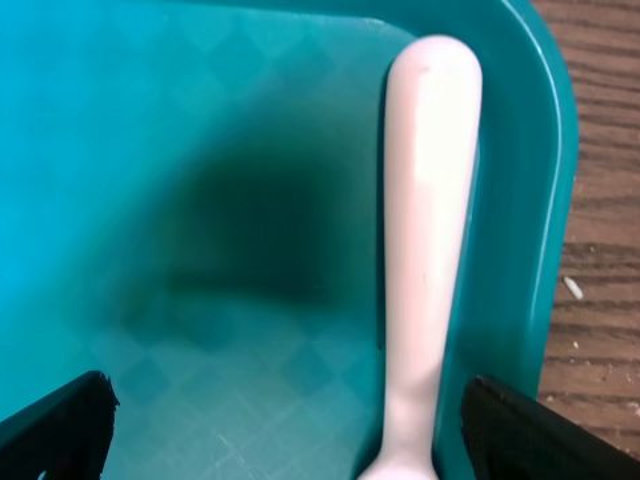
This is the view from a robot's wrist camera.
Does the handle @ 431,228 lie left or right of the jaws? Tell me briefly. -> Going by the photo, right.
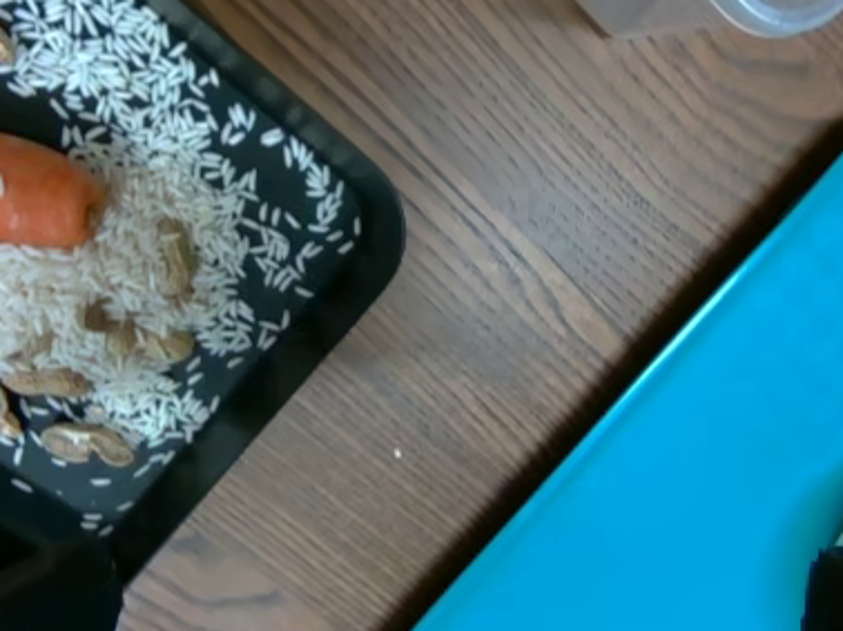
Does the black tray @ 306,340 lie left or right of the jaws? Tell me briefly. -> Going by the photo, left.
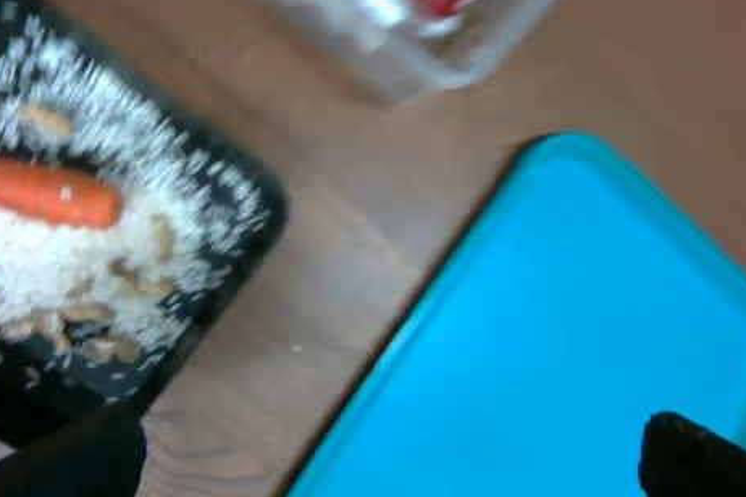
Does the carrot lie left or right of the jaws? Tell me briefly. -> Going by the photo, left.
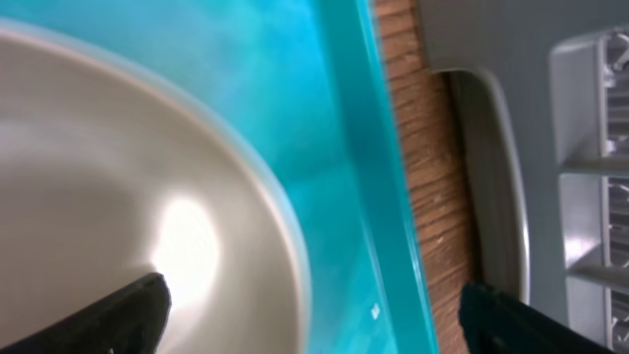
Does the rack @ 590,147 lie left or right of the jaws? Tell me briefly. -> Going by the photo, right.
